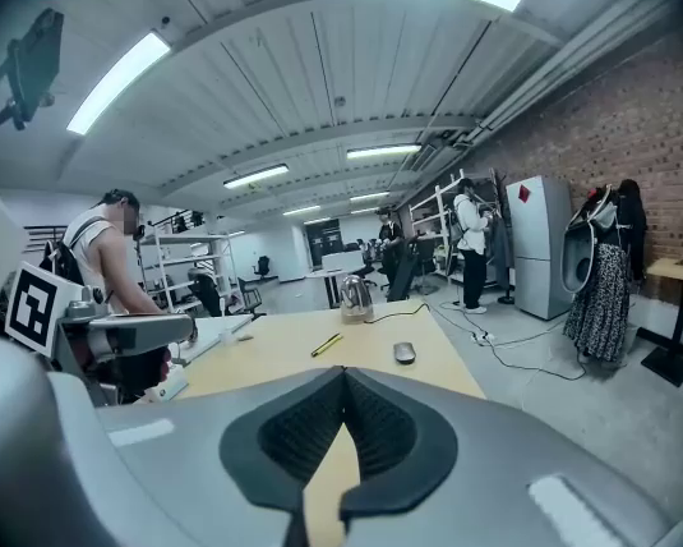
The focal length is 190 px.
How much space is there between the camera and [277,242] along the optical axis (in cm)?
506.4

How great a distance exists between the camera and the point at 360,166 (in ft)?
13.301

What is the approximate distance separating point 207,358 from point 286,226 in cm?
472.5

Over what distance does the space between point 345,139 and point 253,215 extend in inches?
126.76

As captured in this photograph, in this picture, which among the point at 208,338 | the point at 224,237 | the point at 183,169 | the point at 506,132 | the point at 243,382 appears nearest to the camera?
the point at 243,382

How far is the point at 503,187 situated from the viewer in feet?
7.380

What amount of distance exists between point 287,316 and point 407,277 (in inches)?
31.03

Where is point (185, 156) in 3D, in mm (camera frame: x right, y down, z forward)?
(-2310, -1715, 2145)

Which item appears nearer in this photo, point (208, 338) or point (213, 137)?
point (208, 338)

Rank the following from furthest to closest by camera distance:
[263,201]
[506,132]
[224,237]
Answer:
[263,201] → [224,237] → [506,132]

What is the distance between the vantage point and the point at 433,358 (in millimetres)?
487

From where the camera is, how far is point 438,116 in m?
2.210

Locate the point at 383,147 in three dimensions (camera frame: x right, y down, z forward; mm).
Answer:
(633, -1918, 2595)

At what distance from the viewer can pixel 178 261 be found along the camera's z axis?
2625mm

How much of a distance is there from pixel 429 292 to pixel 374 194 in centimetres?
269.6

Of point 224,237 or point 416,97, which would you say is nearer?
point 416,97

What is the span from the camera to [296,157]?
313.0 cm

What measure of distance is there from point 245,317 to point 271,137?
8.388 feet

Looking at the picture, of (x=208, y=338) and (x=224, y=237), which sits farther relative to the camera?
(x=224, y=237)

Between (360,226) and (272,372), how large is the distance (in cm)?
483.2

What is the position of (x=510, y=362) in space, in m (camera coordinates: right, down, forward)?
(1.348, 0.719, 1.166)

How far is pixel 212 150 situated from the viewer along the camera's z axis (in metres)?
2.238

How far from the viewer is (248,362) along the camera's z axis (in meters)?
0.644
